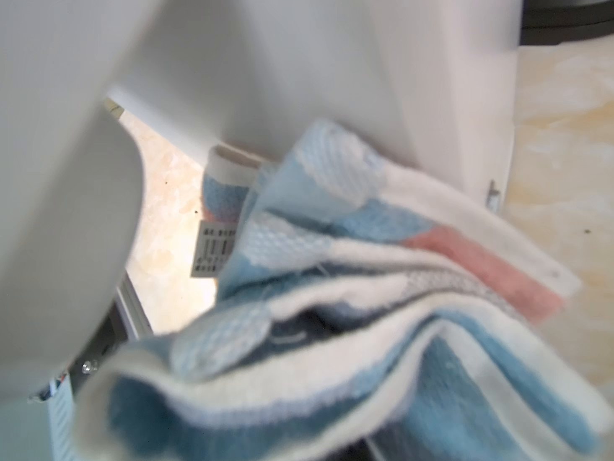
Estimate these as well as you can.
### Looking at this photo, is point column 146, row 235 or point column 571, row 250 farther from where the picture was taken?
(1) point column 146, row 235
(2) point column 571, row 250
1

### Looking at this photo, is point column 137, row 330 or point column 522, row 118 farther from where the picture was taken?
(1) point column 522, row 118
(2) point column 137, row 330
2

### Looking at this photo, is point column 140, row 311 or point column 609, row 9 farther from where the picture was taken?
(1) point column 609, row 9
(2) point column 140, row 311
2

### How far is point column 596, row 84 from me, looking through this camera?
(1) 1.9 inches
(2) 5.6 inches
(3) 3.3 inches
2

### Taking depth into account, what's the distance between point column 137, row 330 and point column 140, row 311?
0.6 inches.

